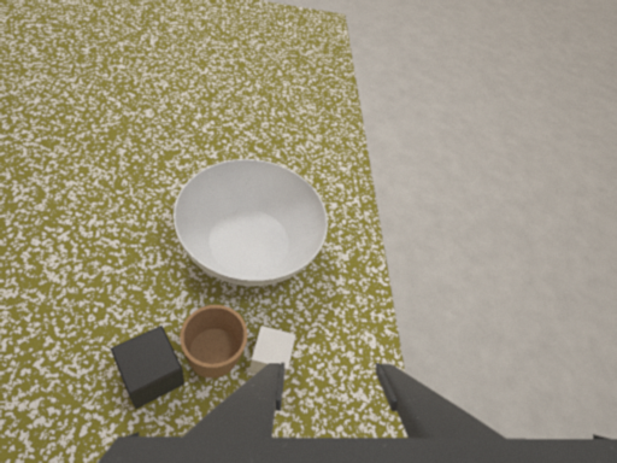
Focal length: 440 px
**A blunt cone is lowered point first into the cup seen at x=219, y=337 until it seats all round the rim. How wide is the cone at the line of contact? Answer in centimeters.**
4.9

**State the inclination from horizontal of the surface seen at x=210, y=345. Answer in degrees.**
0

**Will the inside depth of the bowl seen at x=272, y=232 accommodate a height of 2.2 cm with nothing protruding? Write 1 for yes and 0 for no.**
1

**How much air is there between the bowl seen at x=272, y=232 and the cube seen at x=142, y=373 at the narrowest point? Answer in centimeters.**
6.0

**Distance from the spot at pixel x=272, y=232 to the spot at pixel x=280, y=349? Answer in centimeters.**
14.6

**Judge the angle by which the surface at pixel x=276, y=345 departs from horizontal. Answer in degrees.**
0

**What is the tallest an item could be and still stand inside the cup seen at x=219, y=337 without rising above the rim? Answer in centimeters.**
3.6

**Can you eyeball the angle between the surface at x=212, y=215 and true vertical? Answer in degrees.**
50

